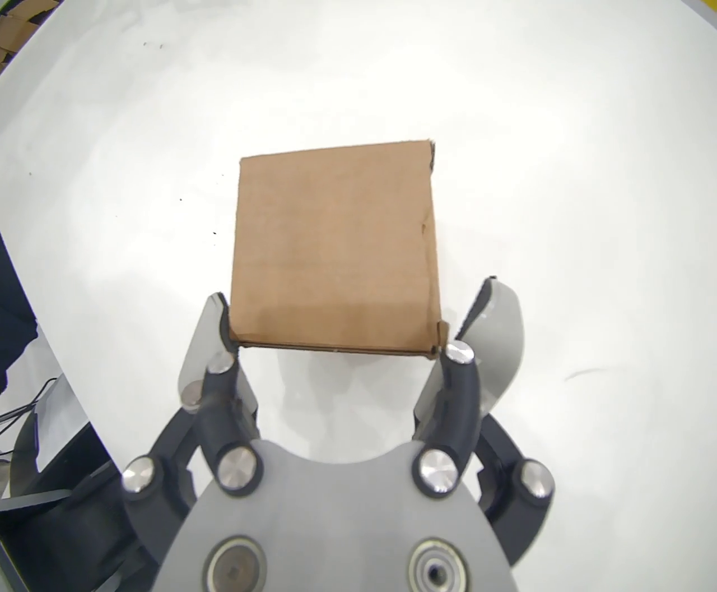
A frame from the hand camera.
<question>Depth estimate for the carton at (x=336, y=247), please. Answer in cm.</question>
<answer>10.2 centimetres</answer>
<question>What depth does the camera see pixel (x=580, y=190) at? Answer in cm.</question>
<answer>17.0 centimetres</answer>
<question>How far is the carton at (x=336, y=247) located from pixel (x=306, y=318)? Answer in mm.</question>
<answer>29 millimetres</answer>
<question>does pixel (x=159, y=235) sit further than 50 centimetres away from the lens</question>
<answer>No</answer>
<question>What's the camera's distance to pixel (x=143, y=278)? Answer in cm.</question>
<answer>21.0 centimetres</answer>
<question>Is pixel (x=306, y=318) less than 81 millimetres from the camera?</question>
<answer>No</answer>
